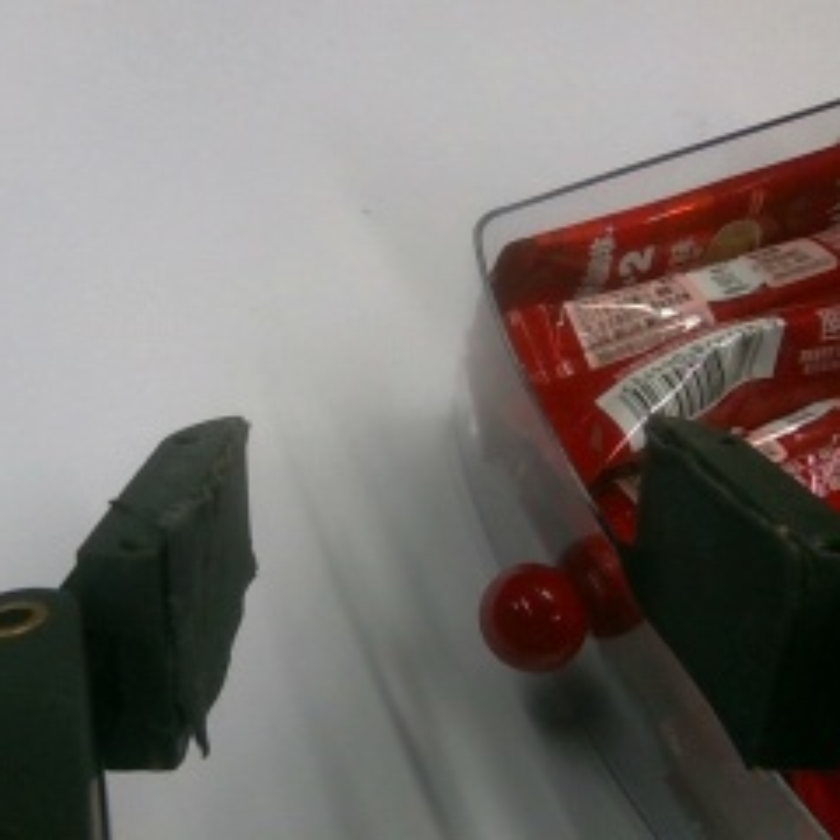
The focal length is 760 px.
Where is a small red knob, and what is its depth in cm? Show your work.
Pixel: (530, 617)
Edges: (481, 617), (586, 617)
Span in the image = 586 − 481 = 105 px
Physical span ≈ 1.4 cm
Distance = focal length × physical span / span in the image = 760 × 1.4 / 105 = 10.1 cm
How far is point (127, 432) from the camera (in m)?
0.162
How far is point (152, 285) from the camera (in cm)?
18.6
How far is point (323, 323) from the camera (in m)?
0.191
